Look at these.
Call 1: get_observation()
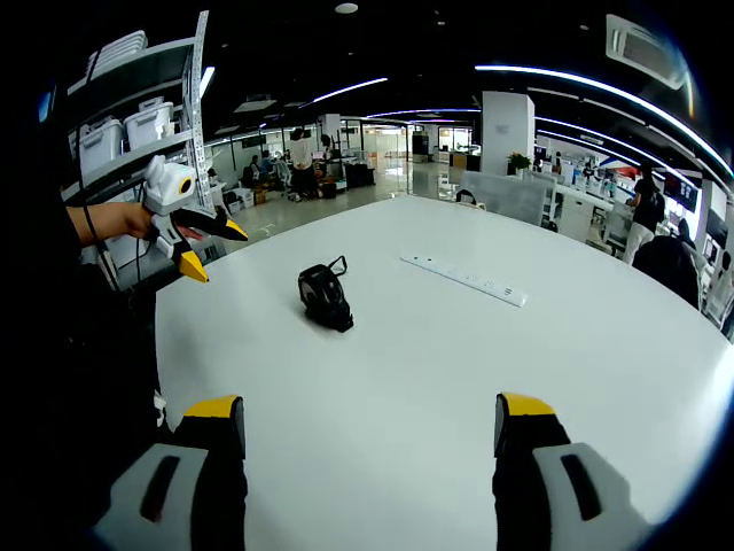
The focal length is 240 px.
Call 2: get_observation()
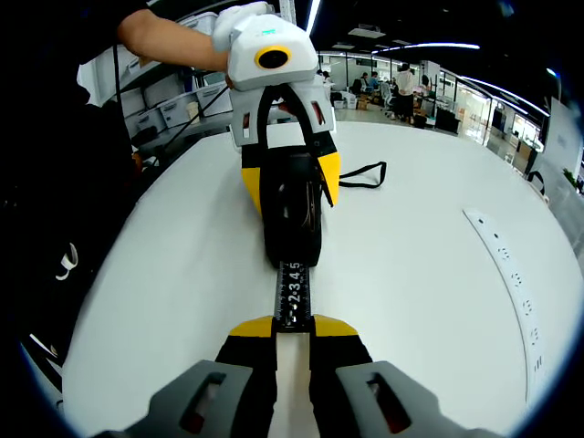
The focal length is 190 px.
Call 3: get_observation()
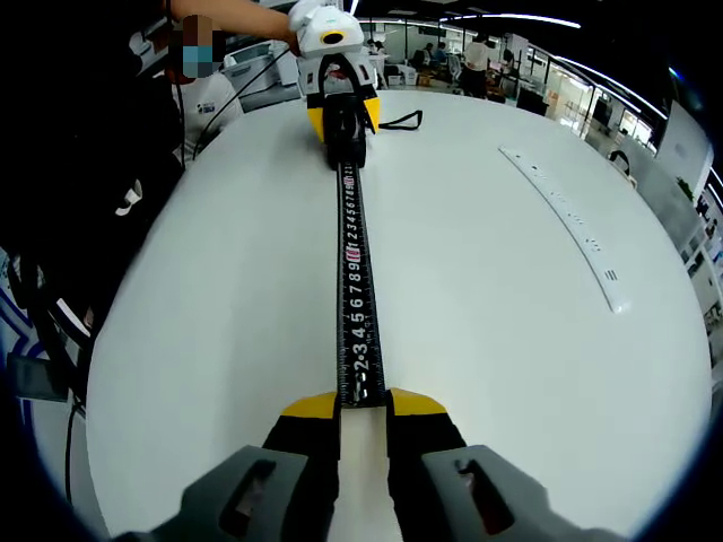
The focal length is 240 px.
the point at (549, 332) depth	0.4 ft
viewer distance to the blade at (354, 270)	0.5 ft
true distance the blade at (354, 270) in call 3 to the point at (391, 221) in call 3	0.2 ft
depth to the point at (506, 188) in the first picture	3.1 ft
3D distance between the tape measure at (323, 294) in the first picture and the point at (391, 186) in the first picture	16.5 ft
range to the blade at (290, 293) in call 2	0.4 ft
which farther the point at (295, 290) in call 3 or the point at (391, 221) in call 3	The point at (391, 221) in call 3
